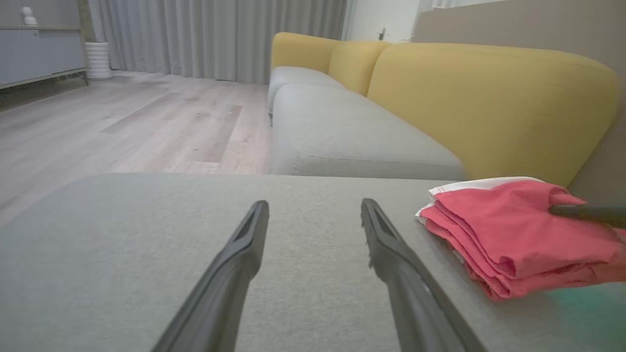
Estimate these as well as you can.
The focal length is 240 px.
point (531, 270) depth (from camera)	206 mm
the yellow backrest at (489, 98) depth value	711 mm
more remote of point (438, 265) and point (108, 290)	Point (438, 265)
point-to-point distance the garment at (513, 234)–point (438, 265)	83 mm
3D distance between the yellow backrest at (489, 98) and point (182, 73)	3762 mm
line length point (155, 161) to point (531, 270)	1353 mm
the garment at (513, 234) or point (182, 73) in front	The garment at (513, 234)
